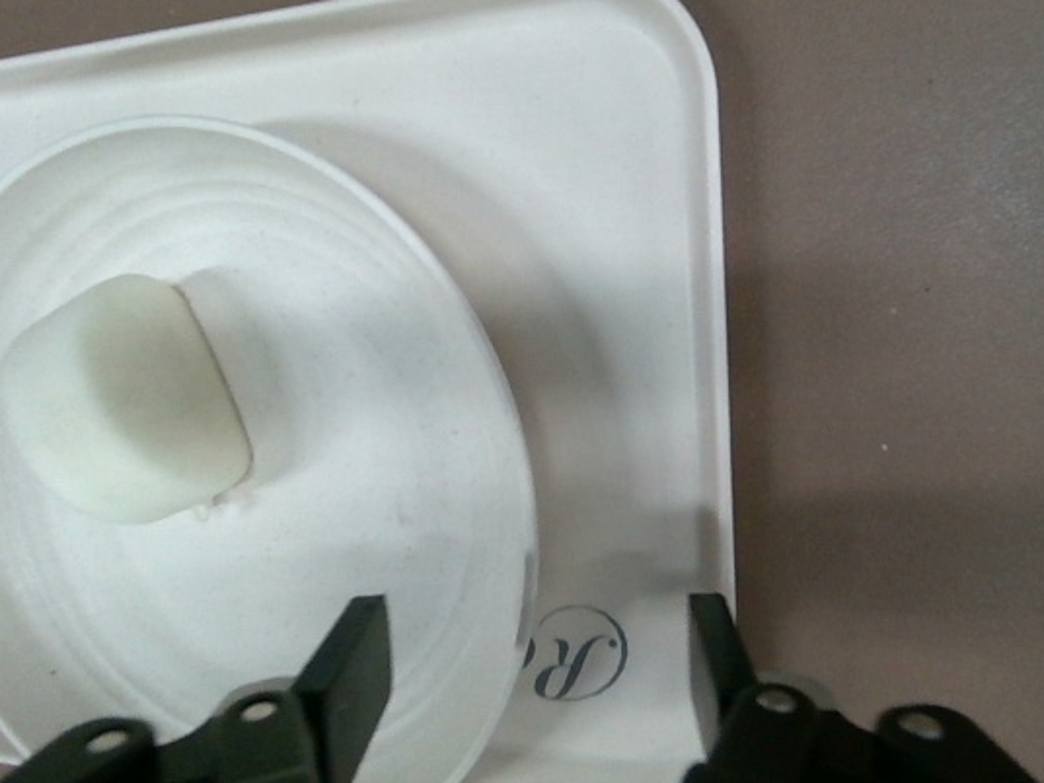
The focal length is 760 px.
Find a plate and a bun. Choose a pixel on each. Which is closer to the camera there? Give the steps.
Plate: pixel (349, 388), depth ≈ 20.3 cm
Bun: pixel (125, 398), depth ≈ 17.6 cm
Depths: 17.6 < 20.3
Closer: bun
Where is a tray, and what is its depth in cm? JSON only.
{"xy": [602, 174], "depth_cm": 17.9}
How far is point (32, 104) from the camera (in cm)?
22.3
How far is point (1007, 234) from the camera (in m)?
0.163
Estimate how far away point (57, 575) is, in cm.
23.4
